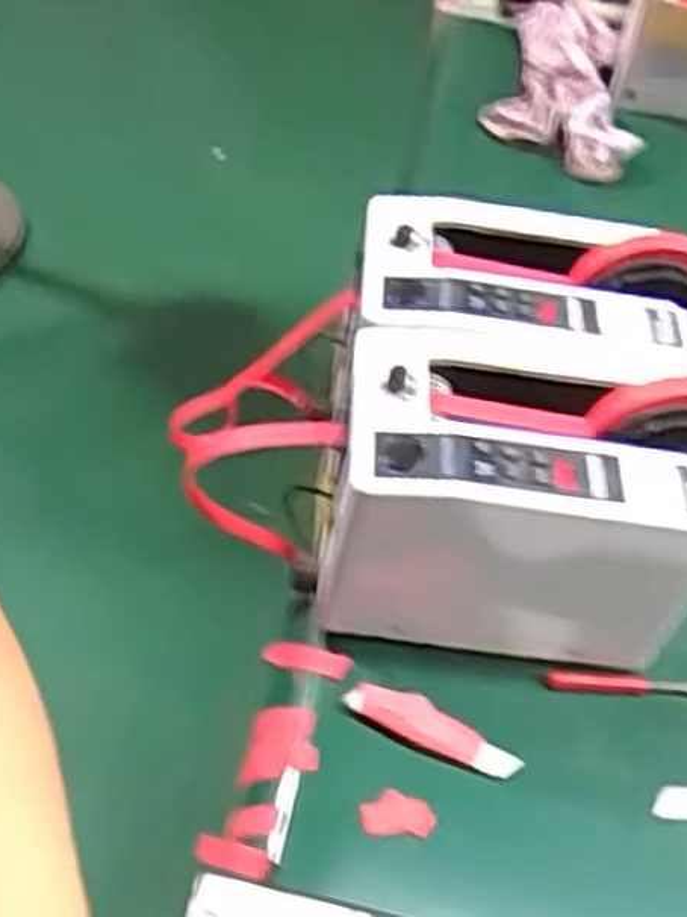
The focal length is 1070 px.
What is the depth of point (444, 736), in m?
0.616
